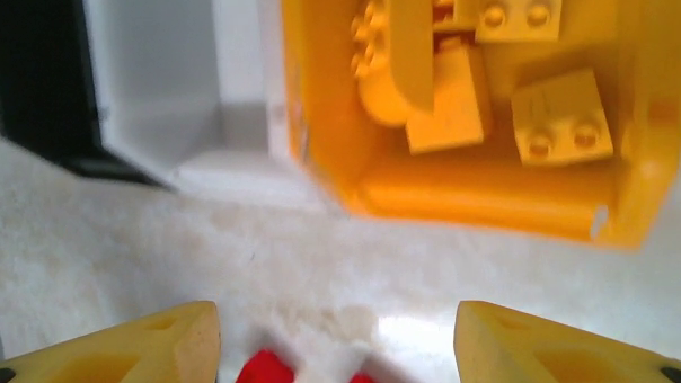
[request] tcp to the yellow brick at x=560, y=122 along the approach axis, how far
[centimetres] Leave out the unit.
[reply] 8.7
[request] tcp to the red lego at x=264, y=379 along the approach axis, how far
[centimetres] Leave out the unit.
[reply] 12.9
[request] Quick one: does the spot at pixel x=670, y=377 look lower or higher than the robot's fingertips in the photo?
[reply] lower
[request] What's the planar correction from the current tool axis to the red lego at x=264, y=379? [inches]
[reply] left 1.8, down 7.3
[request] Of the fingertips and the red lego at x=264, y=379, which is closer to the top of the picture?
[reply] the fingertips
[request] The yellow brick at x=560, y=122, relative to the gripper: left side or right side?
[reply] right
